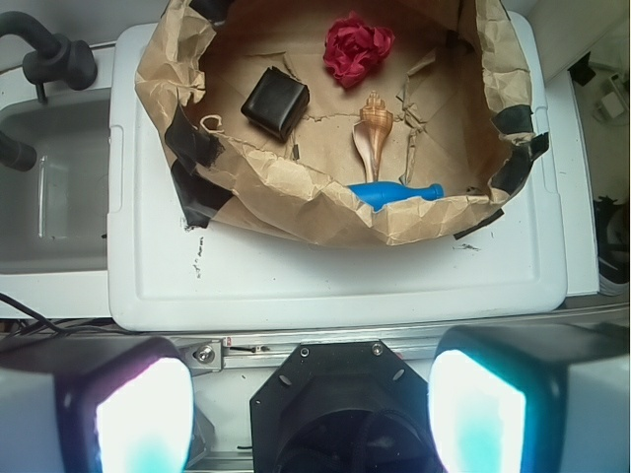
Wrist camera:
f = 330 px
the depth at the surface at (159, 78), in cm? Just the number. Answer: 20.4
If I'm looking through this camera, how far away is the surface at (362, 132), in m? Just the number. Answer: 0.286
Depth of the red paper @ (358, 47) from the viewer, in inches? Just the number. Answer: 11.0
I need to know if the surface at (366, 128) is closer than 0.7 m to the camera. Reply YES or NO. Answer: YES.
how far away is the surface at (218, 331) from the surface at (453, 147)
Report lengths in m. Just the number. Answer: 0.275
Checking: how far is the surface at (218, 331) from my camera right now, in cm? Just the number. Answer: 30.3
